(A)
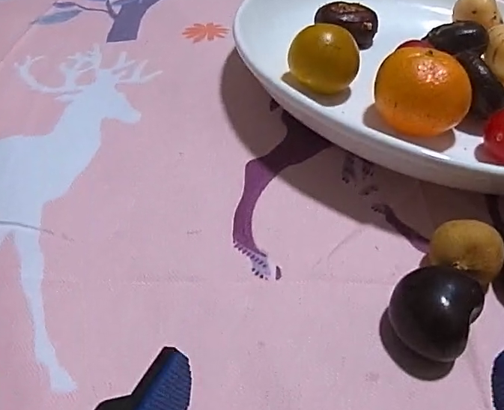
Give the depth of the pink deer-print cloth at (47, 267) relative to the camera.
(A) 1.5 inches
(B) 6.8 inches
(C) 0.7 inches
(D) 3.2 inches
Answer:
(B) 6.8 inches
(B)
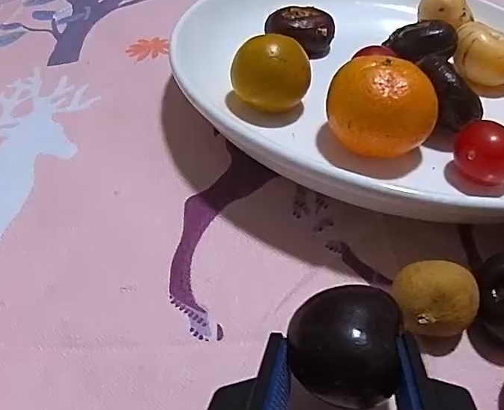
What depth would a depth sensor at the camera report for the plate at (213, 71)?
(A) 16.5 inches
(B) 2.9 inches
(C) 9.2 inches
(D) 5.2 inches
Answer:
(C) 9.2 inches
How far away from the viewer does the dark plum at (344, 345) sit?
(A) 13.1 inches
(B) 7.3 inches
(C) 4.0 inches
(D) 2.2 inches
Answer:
(C) 4.0 inches
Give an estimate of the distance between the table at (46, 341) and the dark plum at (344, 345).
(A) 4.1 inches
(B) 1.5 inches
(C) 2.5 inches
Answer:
(A) 4.1 inches
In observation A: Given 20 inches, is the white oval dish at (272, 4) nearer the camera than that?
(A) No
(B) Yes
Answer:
(B) Yes
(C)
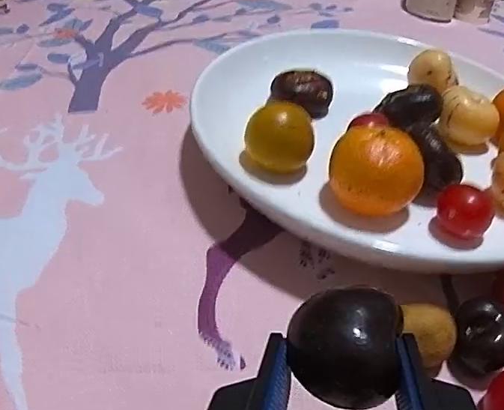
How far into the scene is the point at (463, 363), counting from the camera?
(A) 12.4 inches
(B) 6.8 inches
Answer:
(B) 6.8 inches
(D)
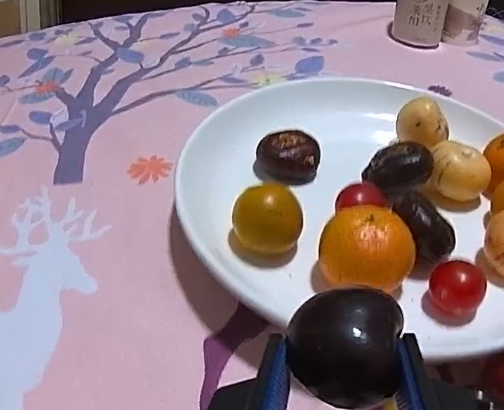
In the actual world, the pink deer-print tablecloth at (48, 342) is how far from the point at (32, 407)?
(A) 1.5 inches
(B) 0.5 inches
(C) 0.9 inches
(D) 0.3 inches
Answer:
(A) 1.5 inches
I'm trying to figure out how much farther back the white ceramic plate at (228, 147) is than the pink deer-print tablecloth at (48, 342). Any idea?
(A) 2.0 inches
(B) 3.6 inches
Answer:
(B) 3.6 inches
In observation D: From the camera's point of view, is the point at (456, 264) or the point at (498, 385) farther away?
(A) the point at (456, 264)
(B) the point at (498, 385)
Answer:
(A) the point at (456, 264)
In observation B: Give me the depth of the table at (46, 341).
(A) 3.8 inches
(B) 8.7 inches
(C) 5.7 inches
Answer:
(C) 5.7 inches
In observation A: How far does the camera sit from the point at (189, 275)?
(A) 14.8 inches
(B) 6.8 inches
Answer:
(B) 6.8 inches
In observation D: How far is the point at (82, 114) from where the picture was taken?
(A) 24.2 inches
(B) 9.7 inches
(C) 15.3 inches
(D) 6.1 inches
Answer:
(C) 15.3 inches
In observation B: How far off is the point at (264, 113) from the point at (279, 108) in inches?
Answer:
0.5 inches
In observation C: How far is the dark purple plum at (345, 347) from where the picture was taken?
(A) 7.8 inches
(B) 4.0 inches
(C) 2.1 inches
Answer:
(B) 4.0 inches
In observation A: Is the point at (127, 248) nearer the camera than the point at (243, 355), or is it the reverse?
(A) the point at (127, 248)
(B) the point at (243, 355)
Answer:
(B) the point at (243, 355)
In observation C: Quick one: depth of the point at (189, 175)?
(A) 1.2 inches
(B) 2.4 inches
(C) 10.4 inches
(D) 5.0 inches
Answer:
(C) 10.4 inches
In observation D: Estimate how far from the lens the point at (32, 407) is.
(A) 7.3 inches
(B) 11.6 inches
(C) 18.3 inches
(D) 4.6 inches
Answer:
(A) 7.3 inches
